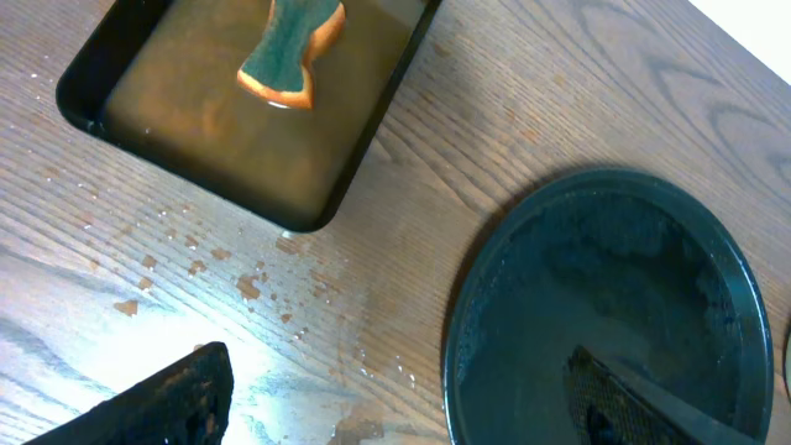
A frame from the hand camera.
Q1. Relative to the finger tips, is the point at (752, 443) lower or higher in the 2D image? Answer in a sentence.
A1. In the 2D image, the point at (752, 443) appears lower than the finger tips.

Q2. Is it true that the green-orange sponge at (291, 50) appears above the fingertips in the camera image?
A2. Yes.

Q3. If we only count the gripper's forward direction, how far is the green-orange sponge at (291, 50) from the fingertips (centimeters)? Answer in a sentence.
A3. The gripper's remaining advance to be level with the green-orange sponge at (291, 50) is 25.1 centimeters.

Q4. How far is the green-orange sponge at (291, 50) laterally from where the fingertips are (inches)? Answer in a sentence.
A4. The side-to-side move that centers the gripper on the green-orange sponge at (291, 50) is 3.1 inches left.

